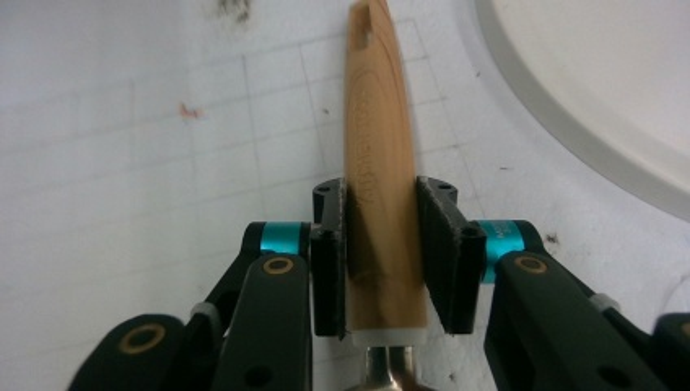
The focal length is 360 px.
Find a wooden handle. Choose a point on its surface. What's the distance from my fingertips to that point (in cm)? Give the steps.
Where the fingertips would meet: at (373, 215), depth ≈ 11.2 cm
Wooden handle: at (386, 302), depth ≈ 7.9 cm
Forward = object depth − fingertip depth = 7.9 − 11.2 = -3.3 cm
Right of the fingertips ≈ 0.0 cm
Down from the fingertips ≈ 1.7 cm
Straight-line distance = √(forward² + right² + down²) = √((-3.3)² + 0.0² + 1.7²) = 3.7 cm
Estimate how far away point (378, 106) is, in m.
0.10
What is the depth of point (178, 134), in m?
0.14
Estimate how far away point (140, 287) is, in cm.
11.7
